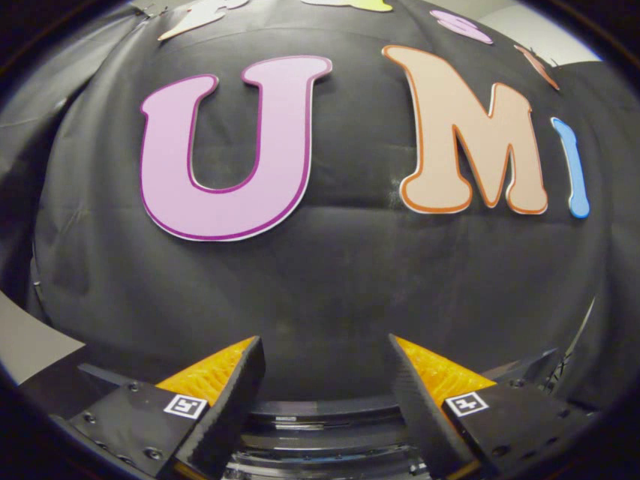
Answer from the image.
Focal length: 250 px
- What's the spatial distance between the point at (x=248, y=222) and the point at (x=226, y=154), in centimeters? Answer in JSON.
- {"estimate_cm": 10.7}
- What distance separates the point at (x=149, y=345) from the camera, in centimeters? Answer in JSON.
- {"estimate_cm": 31.1}
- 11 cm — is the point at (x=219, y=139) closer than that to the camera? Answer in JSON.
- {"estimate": false}
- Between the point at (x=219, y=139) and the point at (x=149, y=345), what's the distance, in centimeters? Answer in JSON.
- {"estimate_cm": 39.4}
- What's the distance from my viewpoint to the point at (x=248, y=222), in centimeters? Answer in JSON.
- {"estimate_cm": 28.7}
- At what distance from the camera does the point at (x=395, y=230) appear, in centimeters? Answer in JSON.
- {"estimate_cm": 29.0}
